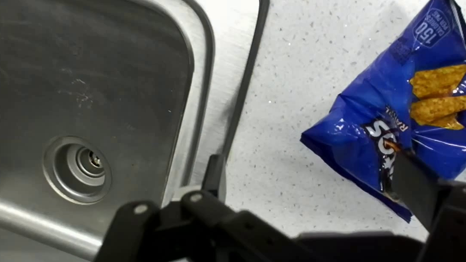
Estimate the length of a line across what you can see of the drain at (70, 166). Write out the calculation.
Actual size ≈ 11.4 cm
Opposite edges: (46, 149), (106, 192)
Apparent size = √((106 - 46)² + (192 - 149)²) = 74 px
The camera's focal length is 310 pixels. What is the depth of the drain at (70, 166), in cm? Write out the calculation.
Distance from the camera = focal length · actual size / apparent size = 310 · 11.4 / 74 = 47.8 cm
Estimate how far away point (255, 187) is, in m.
0.295
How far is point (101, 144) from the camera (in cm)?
46.3
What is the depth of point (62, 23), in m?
0.404
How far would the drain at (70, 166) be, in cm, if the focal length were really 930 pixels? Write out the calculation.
Distance from the camera = focal length · actual size / apparent size = 930 · 11.4 / 74 = 143.3 cm
